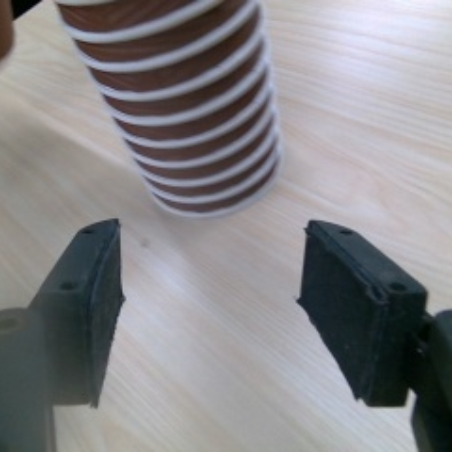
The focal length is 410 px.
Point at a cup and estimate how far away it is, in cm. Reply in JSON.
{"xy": [172, 55], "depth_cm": 15.7}
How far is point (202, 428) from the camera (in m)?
0.17
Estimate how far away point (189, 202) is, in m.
0.23
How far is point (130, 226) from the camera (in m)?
0.25
